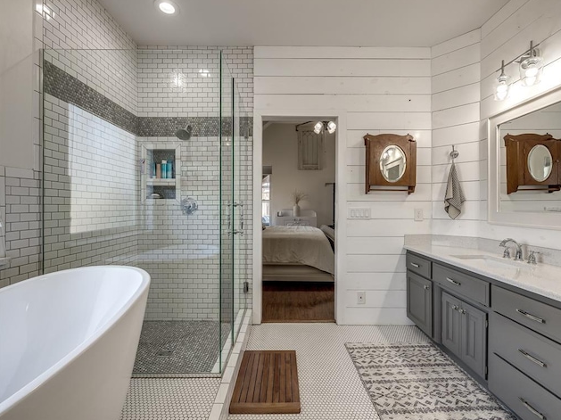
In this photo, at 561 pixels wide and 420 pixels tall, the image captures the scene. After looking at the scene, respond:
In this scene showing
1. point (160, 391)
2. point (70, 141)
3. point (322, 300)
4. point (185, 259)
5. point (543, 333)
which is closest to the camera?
point (543, 333)

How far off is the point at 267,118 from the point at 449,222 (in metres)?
2.07

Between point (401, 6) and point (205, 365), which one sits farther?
point (401, 6)

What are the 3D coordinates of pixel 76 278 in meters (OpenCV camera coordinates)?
(-1.17, 0.39, 1.50)

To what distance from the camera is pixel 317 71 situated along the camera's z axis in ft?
8.54

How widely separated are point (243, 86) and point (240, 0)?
72 centimetres

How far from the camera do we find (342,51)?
8.51ft

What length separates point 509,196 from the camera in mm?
2024

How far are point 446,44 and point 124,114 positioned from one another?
10.1 ft

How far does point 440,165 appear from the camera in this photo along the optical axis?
2.53 meters

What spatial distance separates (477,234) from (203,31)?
3.11 meters

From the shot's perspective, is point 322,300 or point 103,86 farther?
point 322,300

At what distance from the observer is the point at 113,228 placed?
2.20 m

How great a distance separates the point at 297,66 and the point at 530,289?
2.50m

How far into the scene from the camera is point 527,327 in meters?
1.34

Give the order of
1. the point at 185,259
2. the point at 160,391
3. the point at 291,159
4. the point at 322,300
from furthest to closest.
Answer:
the point at 291,159 → the point at 322,300 → the point at 185,259 → the point at 160,391

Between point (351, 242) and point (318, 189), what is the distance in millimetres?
4745

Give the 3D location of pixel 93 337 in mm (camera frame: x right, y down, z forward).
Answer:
(-613, 418, 858)

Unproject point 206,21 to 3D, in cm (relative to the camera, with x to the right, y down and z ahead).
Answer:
(-65, -166, 230)

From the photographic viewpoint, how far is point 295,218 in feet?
22.5

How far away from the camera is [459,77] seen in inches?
95.0

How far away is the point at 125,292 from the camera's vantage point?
1422 mm

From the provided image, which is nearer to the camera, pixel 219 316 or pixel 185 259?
pixel 219 316
